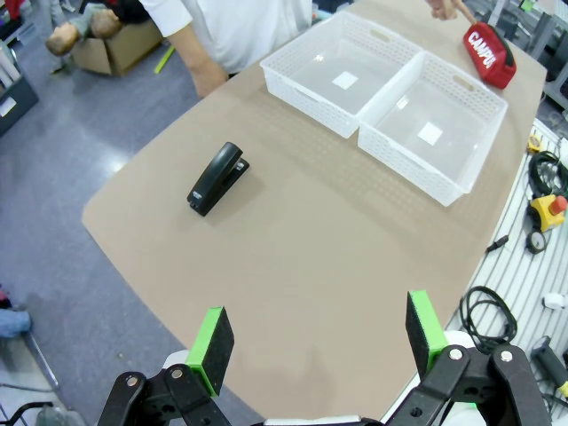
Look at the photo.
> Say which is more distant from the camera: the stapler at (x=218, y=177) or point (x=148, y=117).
It would be point (x=148, y=117).
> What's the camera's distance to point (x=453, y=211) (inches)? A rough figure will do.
Looks like 20 in.
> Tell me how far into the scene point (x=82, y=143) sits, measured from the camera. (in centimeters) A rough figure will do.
174 cm or so.
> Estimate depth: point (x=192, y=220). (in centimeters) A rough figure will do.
It's about 51 cm away.
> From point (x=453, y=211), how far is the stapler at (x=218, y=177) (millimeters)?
It's about 397 mm.
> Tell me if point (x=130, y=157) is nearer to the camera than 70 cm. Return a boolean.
false
